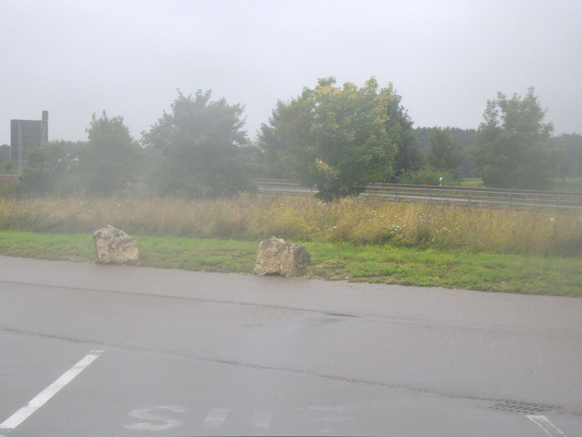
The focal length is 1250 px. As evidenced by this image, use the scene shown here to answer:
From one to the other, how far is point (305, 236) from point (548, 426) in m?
15.3

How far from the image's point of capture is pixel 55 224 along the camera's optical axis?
29.6 m

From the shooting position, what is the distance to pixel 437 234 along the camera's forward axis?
70.6ft

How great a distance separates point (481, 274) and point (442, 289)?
4.18 ft

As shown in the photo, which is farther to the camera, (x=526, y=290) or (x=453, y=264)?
(x=453, y=264)

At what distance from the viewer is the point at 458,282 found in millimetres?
17854

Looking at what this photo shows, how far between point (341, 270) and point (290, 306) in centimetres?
441

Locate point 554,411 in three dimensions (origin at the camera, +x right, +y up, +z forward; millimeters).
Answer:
(1897, -1379, 9022)

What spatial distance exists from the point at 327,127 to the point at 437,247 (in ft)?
111

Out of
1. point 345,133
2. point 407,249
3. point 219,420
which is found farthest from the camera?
point 345,133

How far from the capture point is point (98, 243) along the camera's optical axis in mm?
25744

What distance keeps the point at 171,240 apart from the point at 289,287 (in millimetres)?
7510

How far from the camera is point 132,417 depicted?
28.8ft

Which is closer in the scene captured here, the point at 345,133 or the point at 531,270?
the point at 531,270

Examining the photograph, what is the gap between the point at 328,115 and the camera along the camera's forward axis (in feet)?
181

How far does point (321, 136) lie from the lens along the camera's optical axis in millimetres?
56841

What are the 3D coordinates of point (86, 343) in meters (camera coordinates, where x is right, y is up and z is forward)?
(-2.11, -1.27, 12.80)

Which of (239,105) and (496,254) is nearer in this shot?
(496,254)

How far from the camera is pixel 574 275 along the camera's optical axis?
58.0 ft

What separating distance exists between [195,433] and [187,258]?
1449 centimetres

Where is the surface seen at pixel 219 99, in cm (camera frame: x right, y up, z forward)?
(-444, 732, 7744)

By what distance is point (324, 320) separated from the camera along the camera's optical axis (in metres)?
14.2

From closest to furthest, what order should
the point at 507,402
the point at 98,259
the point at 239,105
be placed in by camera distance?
1. the point at 507,402
2. the point at 98,259
3. the point at 239,105
